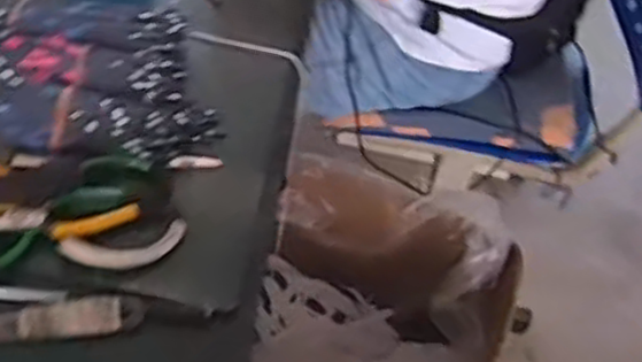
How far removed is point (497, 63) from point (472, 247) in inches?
10.67

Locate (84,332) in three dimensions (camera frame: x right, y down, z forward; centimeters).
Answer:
(-16.0, 10.2, 56.4)

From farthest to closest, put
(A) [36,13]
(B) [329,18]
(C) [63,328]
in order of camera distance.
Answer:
1. (B) [329,18]
2. (A) [36,13]
3. (C) [63,328]

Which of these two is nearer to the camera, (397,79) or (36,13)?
(36,13)

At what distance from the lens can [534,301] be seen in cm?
156.4

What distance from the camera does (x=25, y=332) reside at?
55.8 centimetres

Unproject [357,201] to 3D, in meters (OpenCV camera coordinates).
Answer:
(0.050, 0.028, 1.156)

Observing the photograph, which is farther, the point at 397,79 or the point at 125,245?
the point at 397,79

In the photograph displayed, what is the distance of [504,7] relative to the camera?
1099mm

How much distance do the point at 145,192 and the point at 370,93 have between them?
0.57 metres

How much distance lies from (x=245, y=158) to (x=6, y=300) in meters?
0.21

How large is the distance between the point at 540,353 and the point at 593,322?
143 millimetres

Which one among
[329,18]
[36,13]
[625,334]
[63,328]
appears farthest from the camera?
[625,334]

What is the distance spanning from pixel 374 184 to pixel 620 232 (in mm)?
763

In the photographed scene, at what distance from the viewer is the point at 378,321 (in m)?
1.23

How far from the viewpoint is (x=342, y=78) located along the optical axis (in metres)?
1.14

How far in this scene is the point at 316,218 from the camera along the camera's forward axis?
3.802 ft

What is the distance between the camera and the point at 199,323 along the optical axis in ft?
1.90

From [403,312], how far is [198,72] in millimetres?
611

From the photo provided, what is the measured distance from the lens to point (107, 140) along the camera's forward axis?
26.07 inches

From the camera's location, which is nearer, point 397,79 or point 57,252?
point 57,252

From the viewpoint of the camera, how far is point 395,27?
112.4 centimetres

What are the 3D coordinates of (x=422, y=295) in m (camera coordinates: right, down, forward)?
(0.139, 0.159, 1.184)
